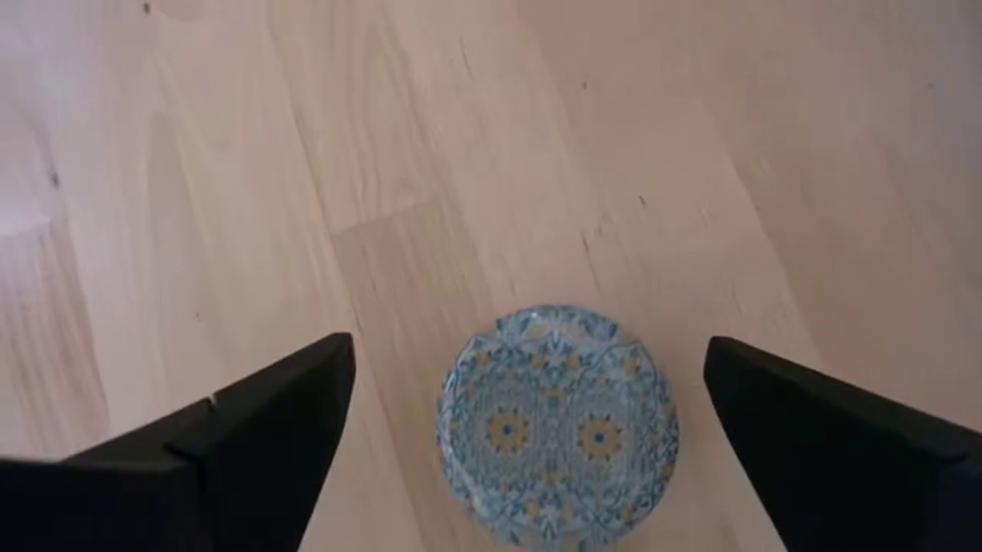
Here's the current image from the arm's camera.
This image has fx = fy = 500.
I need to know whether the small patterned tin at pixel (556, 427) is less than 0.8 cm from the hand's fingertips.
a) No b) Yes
a
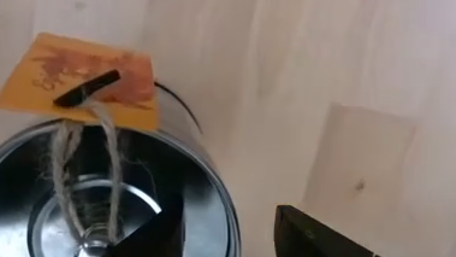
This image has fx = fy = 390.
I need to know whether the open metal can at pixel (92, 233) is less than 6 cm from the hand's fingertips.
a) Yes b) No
a
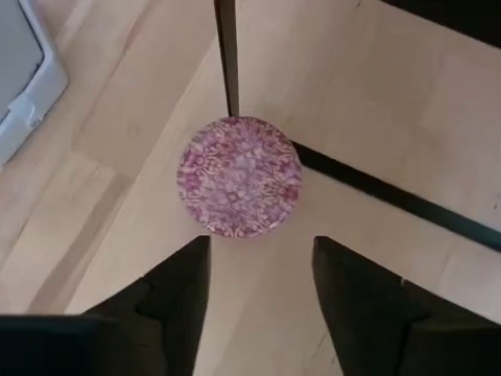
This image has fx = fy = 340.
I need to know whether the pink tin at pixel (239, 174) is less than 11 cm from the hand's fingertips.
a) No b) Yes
b
